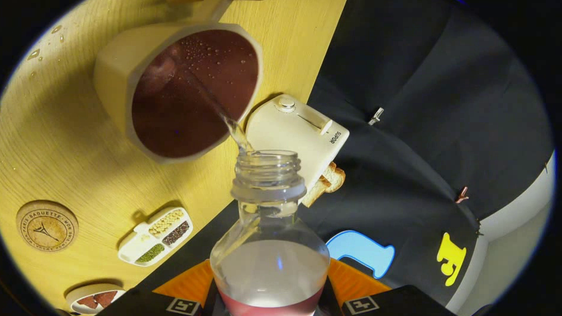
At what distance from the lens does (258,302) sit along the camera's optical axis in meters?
0.068

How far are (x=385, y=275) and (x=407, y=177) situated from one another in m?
0.529

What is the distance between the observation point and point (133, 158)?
0.578 feet

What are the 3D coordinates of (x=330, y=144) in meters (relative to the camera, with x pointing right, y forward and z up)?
(0.079, 0.303, 0.025)

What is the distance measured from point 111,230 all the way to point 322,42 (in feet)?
1.976

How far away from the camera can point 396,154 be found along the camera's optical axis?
864 mm

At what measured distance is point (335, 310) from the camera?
0.206 ft

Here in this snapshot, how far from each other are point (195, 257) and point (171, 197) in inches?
12.78

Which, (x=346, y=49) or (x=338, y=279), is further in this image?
(x=346, y=49)

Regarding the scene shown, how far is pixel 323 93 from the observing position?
3.274 feet

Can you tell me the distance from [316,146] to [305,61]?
0.844 feet

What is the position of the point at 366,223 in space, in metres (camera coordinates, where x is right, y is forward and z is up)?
(0.316, 0.630, -0.267)

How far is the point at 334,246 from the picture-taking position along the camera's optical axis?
55.9 centimetres

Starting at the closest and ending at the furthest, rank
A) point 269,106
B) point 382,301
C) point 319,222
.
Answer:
point 382,301 → point 269,106 → point 319,222

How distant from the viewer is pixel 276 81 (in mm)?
360

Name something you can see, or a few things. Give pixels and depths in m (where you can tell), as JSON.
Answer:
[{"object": "cream toaster", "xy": [300, 132], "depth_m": 0.309}, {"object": "small dish", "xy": [93, 298]}, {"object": "round cork coaster", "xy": [47, 226]}, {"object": "wooden table", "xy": [67, 152]}, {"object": "clear plastic bottle", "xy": [270, 249]}]

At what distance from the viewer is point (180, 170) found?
26.9cm

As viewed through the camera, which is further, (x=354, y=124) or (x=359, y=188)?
(x=354, y=124)
